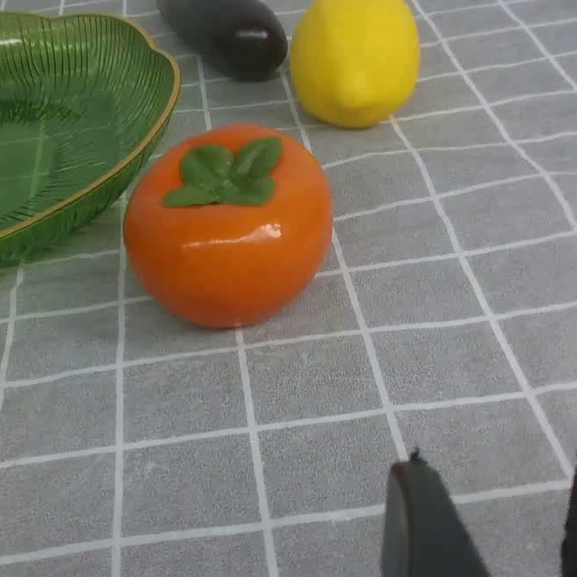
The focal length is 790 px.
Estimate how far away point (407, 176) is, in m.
0.376
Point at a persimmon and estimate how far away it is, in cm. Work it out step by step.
Pixel: (227, 227)
Endpoints: (139, 282), (323, 171)
Span in pixels = √((323 − 139)² + (282 − 171)²) = 215 px
True span ≈ 8.2 cm
Distance from the camera = focal length × true span / span in pixels = 790 × 8.2 / 215 = 30.1 cm
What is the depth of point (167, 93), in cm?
40.0
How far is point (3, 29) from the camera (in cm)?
48.3
